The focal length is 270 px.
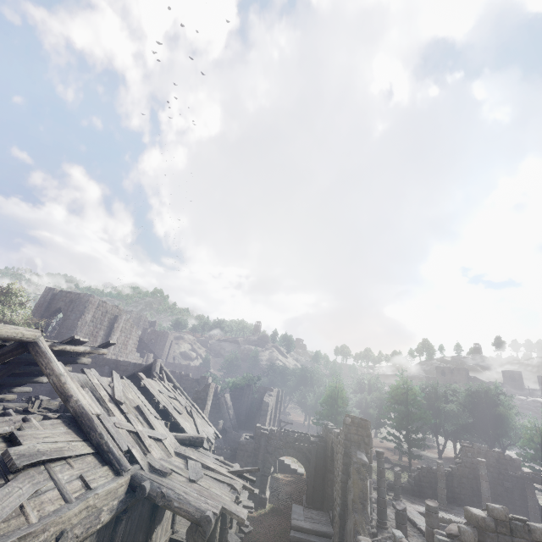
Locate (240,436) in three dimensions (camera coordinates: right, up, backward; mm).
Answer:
(-3042, -16295, -26672)

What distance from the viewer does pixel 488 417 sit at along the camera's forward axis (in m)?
42.4

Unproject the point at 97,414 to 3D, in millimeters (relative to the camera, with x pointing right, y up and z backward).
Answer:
(-5147, -4266, -8055)

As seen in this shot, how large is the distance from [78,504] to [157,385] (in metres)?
8.98

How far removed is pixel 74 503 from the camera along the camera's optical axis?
557cm

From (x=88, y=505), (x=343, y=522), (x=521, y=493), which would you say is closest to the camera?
(x=88, y=505)

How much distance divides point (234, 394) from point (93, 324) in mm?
22138

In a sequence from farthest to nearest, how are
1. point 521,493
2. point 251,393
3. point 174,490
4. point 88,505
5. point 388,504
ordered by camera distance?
point 251,393 → point 521,493 → point 388,504 → point 174,490 → point 88,505

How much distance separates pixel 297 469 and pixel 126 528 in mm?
26281

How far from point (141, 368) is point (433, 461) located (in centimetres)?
5336

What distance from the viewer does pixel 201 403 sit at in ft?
75.9

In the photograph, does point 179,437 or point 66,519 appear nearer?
point 66,519

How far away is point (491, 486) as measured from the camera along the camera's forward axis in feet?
79.4

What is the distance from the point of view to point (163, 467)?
323 inches

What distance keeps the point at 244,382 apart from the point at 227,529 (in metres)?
34.0

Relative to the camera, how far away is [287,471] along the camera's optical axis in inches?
1114

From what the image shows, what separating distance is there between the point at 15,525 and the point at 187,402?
11576 millimetres

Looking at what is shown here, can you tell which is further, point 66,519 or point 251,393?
point 251,393

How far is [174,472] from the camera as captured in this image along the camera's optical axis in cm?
835

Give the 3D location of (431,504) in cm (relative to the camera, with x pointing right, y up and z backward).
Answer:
(665, -967, -1123)

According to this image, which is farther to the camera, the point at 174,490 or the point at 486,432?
the point at 486,432

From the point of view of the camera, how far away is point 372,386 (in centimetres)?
5894

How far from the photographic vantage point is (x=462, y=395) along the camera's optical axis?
44000 millimetres
